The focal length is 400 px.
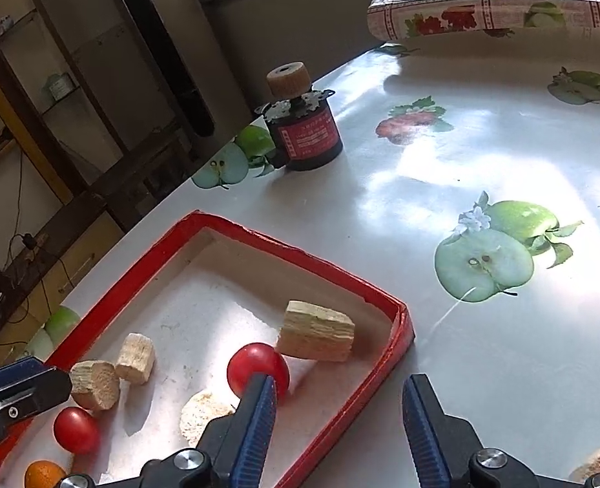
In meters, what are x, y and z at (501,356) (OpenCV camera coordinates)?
(0.099, 0.054, 0.173)

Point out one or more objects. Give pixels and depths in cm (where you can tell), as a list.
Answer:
- tomato (257, 366)
- dark jar (302, 127): 32.8 cm
- table (551, 366): 15.8 cm
- corner chunk (316, 331): 18.6 cm

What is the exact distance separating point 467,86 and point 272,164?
8.84 inches

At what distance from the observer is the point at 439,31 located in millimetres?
402

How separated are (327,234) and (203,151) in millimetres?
1895

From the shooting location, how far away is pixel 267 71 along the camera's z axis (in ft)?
6.29

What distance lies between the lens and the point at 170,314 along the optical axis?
28.0cm

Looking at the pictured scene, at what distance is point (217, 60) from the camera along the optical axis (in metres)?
1.81

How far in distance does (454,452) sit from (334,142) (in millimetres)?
309

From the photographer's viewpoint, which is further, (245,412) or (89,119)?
(89,119)

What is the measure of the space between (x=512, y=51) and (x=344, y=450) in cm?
46.7

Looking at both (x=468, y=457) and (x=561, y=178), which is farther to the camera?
(x=561, y=178)

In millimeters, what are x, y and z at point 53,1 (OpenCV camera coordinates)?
(-1172, -1158, 1342)

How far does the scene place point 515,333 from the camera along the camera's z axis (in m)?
0.18

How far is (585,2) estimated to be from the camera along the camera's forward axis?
280 millimetres

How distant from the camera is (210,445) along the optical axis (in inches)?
3.34

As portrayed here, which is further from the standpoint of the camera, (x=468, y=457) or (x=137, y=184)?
(x=137, y=184)

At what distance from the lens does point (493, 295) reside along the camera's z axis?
7.83 inches
